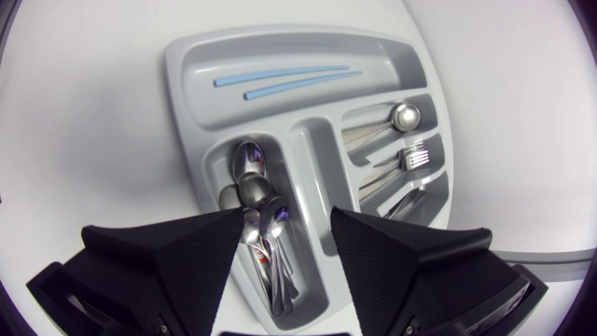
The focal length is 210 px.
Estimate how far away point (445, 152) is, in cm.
28.9
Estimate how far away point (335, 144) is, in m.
0.181
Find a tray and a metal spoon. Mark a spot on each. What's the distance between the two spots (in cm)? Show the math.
Tray: at (276, 85), depth ≈ 20.3 cm
Metal spoon: at (247, 158), depth ≈ 16.9 cm
Difference in the image plane ≈ 7.5 cm
Depth difference = 20.3 - 16.9 = 3.4 cm
Total distance = √(difference in the image plane² + depth difference²) = √(7.5² + 3.4²) = 8.2 cm
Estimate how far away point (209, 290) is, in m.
0.077
